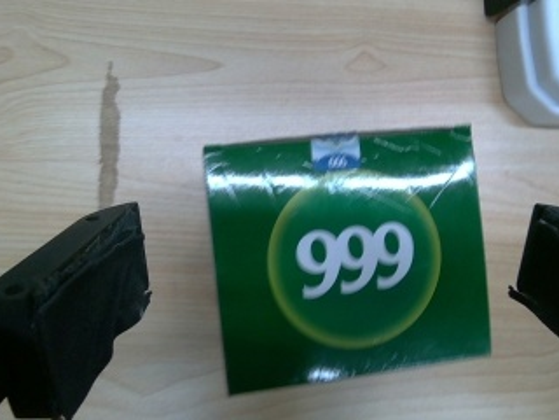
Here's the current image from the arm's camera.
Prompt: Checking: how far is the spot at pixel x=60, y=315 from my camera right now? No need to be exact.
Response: Around 0.06 meters.

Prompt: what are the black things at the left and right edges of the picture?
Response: they look like the two fingers of the gripper.

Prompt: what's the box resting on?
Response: it's resting on a light surface with a wood grain look.

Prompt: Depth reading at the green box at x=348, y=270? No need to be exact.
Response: 0.12 meters.

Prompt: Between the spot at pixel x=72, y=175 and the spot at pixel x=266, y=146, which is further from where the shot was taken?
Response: It's the spot at pixel x=72, y=175.

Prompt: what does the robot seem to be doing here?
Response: it looks like the gripper is open around a box, maybe about to pick it up.

